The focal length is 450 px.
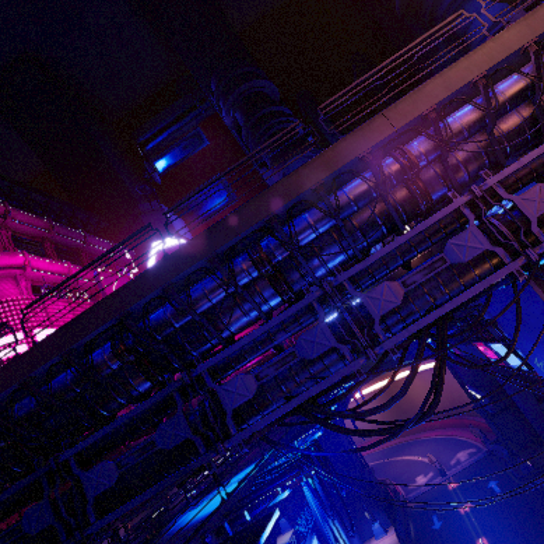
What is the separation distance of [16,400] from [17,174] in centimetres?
7297

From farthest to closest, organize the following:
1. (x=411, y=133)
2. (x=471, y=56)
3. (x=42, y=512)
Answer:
(x=42, y=512)
(x=411, y=133)
(x=471, y=56)

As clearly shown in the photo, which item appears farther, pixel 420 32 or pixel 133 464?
pixel 420 32

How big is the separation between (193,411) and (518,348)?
17.6m

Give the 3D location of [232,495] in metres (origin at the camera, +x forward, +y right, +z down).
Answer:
(14.54, -1.23, 6.63)

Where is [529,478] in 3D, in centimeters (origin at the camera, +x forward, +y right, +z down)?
(3787, 1967, 1552)

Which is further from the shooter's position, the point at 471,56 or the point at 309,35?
the point at 309,35

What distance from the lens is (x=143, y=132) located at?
67.1 metres

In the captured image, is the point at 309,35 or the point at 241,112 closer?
the point at 241,112

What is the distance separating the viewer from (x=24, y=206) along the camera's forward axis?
47.4m

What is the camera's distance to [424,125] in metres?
12.6

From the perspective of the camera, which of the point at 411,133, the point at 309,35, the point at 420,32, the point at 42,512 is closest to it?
the point at 411,133

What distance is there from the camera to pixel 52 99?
190 feet

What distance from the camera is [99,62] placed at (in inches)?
2467

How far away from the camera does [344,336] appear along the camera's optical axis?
1346cm

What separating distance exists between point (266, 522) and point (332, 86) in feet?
222

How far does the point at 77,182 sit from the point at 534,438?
2413 inches

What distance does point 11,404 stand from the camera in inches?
538

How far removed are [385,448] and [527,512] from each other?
42.5 meters

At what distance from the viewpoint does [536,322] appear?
17198mm

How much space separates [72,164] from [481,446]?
202 feet

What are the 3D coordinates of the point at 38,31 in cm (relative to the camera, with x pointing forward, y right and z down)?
(5347, -3057, -3148)

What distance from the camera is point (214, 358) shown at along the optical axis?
45.1 ft
